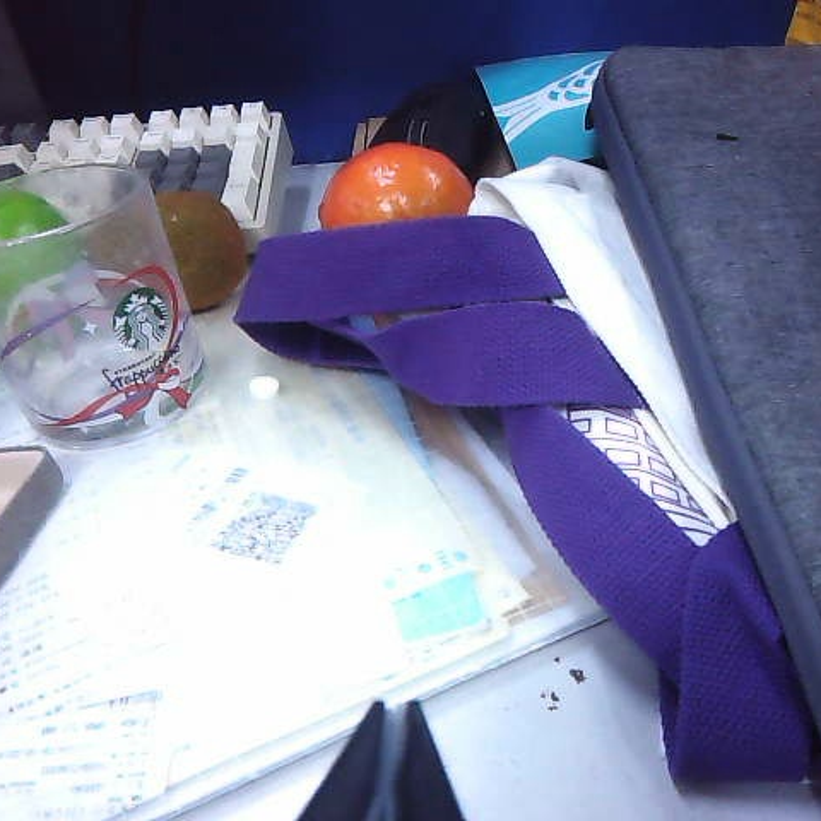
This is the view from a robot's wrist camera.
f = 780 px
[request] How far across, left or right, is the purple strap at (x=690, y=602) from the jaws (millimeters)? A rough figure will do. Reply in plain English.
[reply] Lining my fingers up with the purple strap at (x=690, y=602) takes a sideways move of 66 mm right.
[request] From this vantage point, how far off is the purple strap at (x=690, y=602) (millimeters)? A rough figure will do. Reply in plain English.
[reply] From the viewpoint of this photo, the purple strap at (x=690, y=602) is 206 mm away.
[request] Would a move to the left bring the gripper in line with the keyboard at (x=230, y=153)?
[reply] Yes
